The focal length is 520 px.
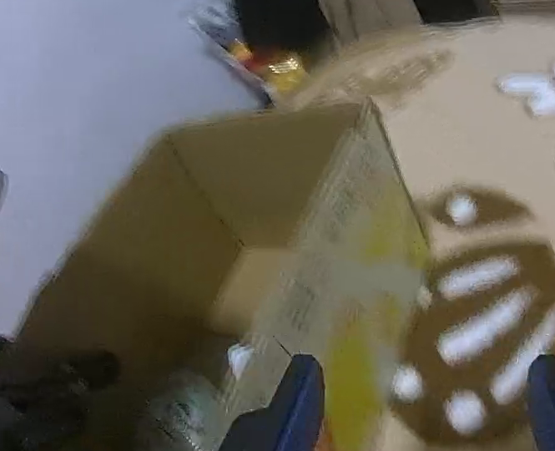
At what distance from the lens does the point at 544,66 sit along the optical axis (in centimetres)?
38.3

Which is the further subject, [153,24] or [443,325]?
[153,24]

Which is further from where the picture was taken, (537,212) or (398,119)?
(398,119)

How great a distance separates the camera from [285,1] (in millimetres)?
1057

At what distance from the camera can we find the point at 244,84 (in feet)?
4.503

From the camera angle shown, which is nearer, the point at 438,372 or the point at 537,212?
the point at 438,372

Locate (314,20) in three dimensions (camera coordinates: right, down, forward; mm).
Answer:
(63, -456, 1095)

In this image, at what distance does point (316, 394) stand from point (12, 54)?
1.132 meters

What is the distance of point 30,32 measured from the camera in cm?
98.6

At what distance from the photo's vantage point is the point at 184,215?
320 millimetres

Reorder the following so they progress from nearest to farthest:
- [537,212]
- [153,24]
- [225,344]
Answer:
[537,212] < [225,344] < [153,24]

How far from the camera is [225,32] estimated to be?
1.136m

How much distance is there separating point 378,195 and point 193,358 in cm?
16.5

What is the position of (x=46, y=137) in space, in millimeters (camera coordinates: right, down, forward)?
(-535, -192, 1075)

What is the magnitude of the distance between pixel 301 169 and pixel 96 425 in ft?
0.593

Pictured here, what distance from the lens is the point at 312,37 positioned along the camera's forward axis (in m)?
1.116

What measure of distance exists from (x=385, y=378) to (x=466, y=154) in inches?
7.07

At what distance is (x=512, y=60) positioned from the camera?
0.412 meters

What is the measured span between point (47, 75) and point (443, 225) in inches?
40.40

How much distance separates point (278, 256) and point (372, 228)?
13.1cm

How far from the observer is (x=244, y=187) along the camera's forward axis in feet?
1.027

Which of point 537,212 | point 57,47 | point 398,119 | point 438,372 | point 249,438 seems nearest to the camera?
point 249,438

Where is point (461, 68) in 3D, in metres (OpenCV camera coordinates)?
(0.163, -0.146, 0.436)
